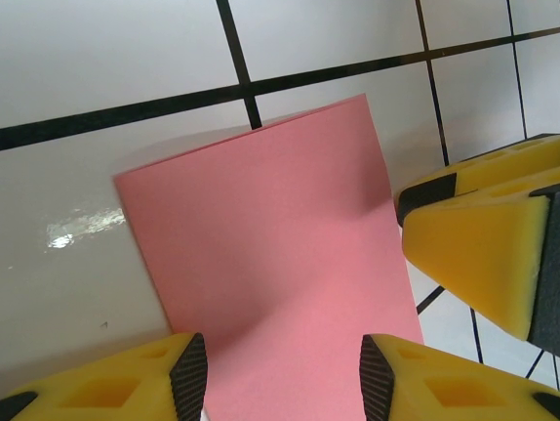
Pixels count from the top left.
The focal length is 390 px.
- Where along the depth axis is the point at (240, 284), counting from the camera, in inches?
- roughly 4.2in
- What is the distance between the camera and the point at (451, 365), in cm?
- roughly 7.2cm
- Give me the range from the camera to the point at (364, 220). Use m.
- roughly 0.139m
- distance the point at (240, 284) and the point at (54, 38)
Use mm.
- roughly 72mm
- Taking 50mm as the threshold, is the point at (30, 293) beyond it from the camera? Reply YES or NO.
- YES
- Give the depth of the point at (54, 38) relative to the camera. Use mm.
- roughly 78mm
